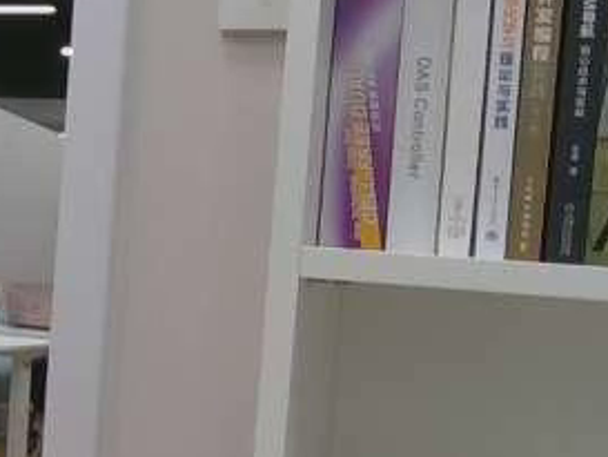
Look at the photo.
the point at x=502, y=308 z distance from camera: 723 millimetres
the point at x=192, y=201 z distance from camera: 778 millimetres
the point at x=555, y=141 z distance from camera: 546 millimetres
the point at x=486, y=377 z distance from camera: 720 millimetres
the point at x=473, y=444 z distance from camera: 716 millimetres
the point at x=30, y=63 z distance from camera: 6800 millimetres
